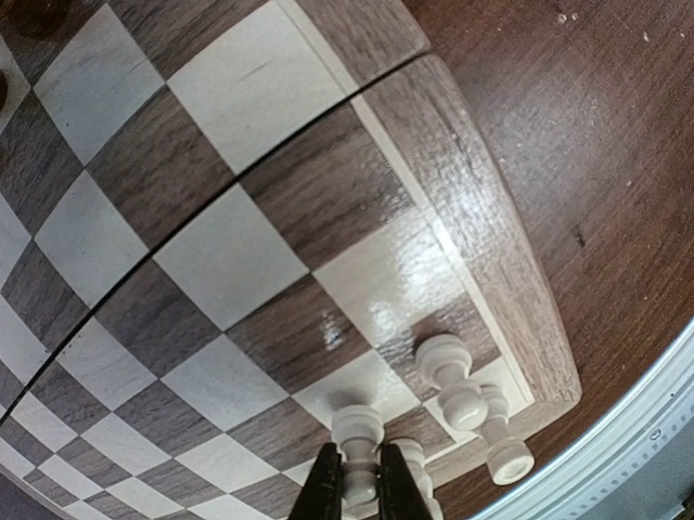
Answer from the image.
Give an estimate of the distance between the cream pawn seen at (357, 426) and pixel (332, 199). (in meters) Looks like 0.062 meters.
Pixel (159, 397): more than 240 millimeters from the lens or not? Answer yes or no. No.
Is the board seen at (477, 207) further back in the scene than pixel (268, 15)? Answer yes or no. Yes.
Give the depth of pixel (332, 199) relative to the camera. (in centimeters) The depth is 8.3 centimeters.
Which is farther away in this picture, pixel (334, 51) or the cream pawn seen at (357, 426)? The cream pawn seen at (357, 426) is deeper.
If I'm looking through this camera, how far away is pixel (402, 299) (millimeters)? It's roughly 96 millimeters from the lens.
